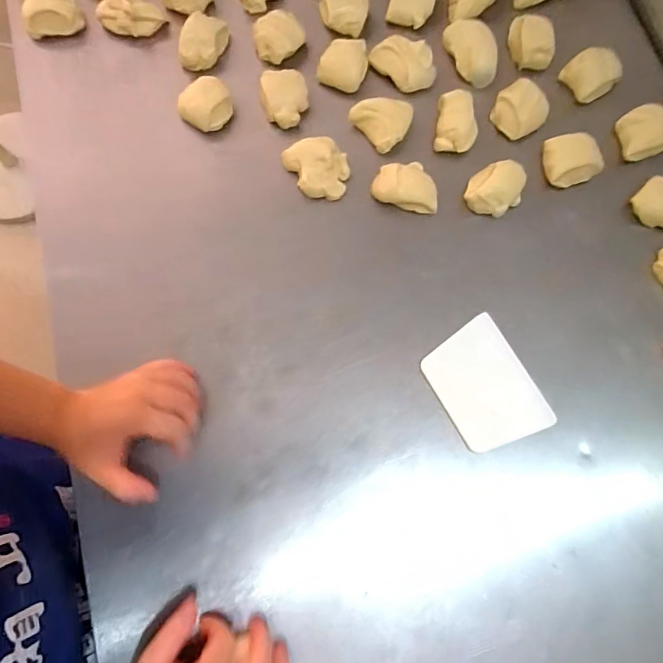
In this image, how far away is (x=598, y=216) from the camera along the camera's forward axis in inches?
21.69

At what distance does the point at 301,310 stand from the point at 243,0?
415mm

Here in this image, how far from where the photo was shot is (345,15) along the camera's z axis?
1.904 ft

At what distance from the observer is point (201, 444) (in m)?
0.482

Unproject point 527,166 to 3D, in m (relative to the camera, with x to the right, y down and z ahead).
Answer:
(0.233, -0.196, 0.560)

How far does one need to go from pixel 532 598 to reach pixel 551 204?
42.4cm

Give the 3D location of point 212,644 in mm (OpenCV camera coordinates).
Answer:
(-102, 267, 403)

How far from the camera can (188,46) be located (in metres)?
0.565

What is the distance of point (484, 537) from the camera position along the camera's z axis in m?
0.464

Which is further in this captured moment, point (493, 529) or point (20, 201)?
point (20, 201)

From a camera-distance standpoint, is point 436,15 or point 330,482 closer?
point 330,482

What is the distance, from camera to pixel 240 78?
0.603 metres

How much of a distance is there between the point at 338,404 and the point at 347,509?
104 mm

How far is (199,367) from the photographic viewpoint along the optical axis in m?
0.506

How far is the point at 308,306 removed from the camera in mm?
529

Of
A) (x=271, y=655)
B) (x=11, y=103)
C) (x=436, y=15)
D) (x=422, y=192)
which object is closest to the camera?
(x=271, y=655)

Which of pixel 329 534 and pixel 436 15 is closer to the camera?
pixel 329 534

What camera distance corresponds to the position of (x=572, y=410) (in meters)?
0.493

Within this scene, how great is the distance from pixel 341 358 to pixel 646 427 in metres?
0.322

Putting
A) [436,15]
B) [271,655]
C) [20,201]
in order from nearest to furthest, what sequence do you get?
[271,655] → [436,15] → [20,201]

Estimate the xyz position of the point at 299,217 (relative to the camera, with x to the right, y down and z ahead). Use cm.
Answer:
(-3.8, -13.5, 56.0)

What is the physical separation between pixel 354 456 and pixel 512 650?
228 mm

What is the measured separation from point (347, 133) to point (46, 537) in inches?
21.30
